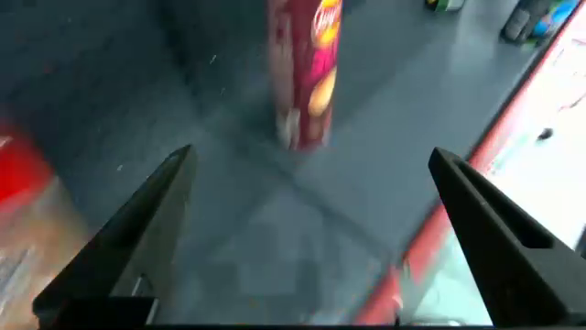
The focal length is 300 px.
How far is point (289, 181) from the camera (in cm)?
34.2
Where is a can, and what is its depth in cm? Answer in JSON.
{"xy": [304, 21], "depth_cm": 23.5}
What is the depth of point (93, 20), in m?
0.259
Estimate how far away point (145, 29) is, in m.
0.296
